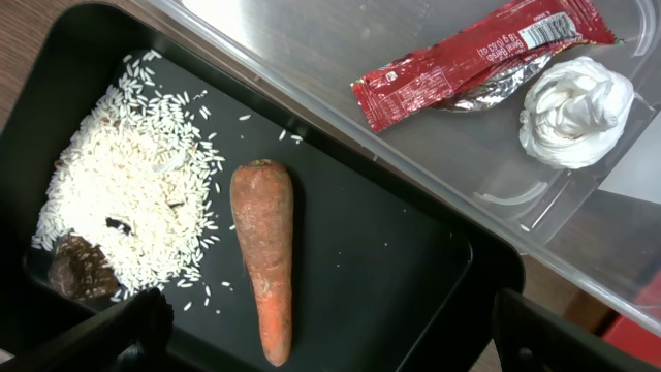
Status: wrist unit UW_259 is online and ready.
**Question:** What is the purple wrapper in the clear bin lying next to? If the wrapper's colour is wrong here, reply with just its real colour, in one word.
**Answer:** Red

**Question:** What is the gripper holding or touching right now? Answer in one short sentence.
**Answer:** The gripper isn't holding anything; its fingers are apart and empty.

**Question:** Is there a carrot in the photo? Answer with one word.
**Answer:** Yes

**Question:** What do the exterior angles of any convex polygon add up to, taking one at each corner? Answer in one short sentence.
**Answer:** They always add up to 360 degrees.

**Question:** Let me know the depth of the black tray near (392, 270). Answer in cm.
**Answer:** 21.5 cm

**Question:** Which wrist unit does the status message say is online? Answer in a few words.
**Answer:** Wrist unit UW_259

**Question:** How far back from the lens is the surface at (623, 157)? Answer in cm.
**Answer:** 17.8 cm

